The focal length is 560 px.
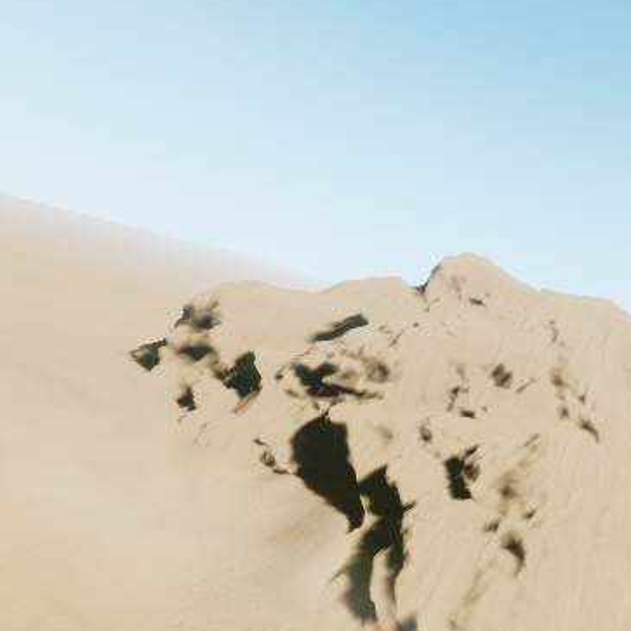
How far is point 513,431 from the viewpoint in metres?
42.7

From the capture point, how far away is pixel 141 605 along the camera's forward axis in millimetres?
28945

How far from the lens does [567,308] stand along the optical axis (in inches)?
2597

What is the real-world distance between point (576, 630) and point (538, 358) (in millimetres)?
32726

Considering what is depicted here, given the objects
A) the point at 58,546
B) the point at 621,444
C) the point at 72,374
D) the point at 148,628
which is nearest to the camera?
the point at 148,628

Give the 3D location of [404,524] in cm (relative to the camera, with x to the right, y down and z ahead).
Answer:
(572, 1322, 3409)

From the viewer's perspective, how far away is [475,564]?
2924cm

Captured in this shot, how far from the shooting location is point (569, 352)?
53.8 metres

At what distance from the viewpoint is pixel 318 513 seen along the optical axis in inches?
1649

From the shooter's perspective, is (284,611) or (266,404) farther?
(266,404)

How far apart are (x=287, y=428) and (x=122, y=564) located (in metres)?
24.9

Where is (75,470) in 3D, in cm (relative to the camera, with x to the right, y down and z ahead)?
(-1496, 1001, 3747)

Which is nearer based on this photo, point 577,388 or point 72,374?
point 577,388

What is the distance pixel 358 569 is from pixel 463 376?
79.7 ft

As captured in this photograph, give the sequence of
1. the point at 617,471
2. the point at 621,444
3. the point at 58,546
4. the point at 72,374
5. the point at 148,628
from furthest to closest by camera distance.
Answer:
the point at 72,374
the point at 621,444
the point at 617,471
the point at 58,546
the point at 148,628

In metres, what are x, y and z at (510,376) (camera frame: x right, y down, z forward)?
(19.69, 6.22, 53.45)

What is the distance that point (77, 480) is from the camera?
120 feet

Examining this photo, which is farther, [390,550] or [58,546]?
[390,550]

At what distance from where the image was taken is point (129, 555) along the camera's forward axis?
32.1 m

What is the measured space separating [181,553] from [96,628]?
27.9ft

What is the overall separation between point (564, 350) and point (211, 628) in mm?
41942

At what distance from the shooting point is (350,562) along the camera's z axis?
35.0 metres

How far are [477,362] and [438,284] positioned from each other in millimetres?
16817
